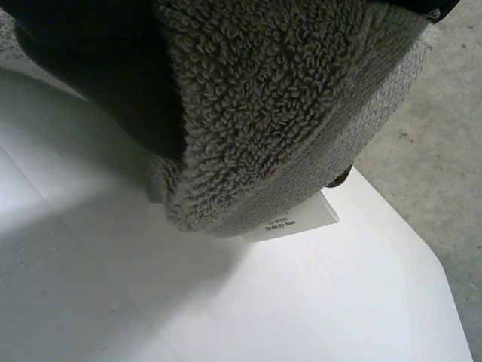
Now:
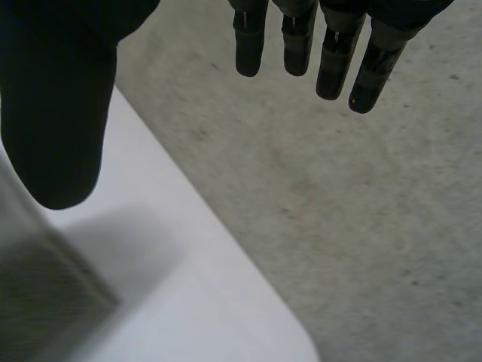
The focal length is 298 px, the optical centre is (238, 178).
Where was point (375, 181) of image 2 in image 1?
out of view
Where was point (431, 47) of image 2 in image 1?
out of view
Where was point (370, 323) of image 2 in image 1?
out of view
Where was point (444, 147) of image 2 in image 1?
out of view
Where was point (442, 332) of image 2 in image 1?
out of view
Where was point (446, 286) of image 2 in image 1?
out of view
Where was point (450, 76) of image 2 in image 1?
out of view
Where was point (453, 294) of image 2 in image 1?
out of view
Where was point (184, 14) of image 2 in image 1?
out of view
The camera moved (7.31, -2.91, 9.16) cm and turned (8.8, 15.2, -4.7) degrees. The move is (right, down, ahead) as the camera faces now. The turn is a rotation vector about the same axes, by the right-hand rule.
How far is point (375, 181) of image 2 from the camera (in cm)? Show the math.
Match in image 1: out of view, so can't triangulate
Estimated depth ≈ 48.8 cm
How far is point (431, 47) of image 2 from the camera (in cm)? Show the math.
Match in image 1: out of view, so can't triangulate
Estimated depth ≈ 44.7 cm
